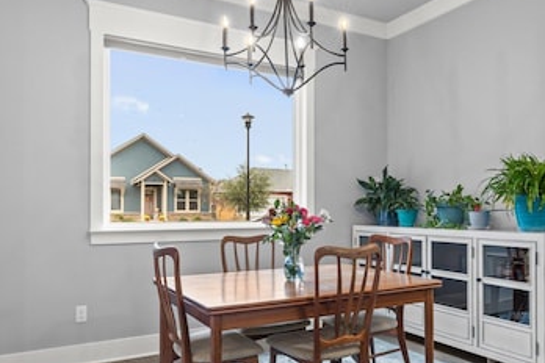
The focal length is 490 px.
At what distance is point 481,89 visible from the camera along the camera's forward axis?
405 centimetres

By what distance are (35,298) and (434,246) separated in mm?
2929

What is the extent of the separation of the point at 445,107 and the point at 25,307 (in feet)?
12.1

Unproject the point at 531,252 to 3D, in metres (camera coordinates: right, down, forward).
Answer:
(1.65, 0.46, 3.09)

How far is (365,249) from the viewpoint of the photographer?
223 centimetres

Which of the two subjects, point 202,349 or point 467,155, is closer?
point 202,349

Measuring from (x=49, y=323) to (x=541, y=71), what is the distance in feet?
12.8

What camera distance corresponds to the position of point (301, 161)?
177 inches

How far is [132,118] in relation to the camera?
386cm

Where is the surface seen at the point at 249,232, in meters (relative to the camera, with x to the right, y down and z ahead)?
(-0.19, 0.44, 4.17)

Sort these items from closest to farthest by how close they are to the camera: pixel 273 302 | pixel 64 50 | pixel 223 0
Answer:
1. pixel 273 302
2. pixel 64 50
3. pixel 223 0

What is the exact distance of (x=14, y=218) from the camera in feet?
10.7

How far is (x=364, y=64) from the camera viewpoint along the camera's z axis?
4.86 m

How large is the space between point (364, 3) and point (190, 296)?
331 cm

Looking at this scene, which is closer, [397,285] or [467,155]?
[397,285]

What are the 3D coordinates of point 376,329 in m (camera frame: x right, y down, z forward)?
(0.60, 0.85, 2.76)

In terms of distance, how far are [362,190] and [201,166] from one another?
63.8 inches

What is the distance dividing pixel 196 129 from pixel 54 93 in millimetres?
1132

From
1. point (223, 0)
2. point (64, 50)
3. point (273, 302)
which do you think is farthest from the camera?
point (223, 0)

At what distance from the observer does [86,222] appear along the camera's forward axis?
349 centimetres

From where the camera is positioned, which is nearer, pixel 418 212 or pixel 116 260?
pixel 116 260

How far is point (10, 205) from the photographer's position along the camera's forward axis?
324 centimetres

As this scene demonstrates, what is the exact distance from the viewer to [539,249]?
9.97 feet
